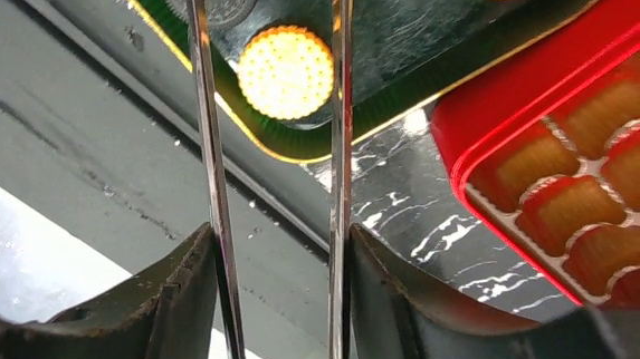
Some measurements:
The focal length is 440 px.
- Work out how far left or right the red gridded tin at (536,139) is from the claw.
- Right by 13.5 centimeters.
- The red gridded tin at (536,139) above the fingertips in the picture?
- Yes.
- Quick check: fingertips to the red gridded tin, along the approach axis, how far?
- Roughly 8.0 centimeters.
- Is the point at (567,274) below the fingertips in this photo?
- Yes.
